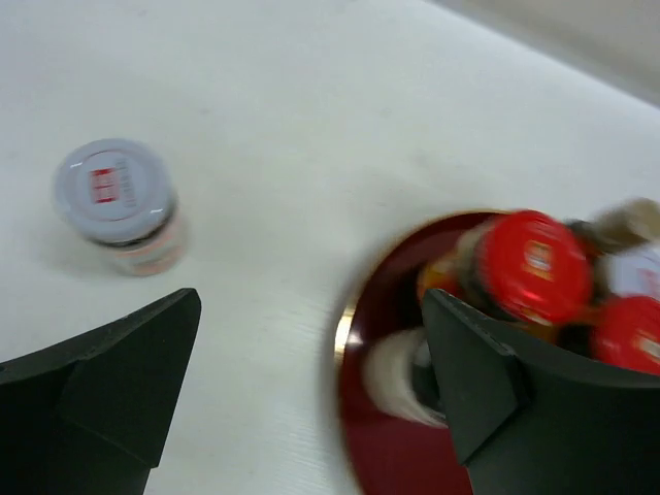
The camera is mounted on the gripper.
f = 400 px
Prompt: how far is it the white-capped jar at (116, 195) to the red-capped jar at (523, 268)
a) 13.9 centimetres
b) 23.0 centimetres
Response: b

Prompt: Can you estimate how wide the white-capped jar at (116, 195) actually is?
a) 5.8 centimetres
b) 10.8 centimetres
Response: a

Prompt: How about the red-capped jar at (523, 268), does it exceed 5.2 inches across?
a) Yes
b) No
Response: b

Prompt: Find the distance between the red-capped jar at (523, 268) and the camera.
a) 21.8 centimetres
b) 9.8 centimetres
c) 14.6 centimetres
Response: a

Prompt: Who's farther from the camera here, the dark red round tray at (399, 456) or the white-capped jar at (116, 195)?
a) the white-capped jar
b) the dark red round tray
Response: b

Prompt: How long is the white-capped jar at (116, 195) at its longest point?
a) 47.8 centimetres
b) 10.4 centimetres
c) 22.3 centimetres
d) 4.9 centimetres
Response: b

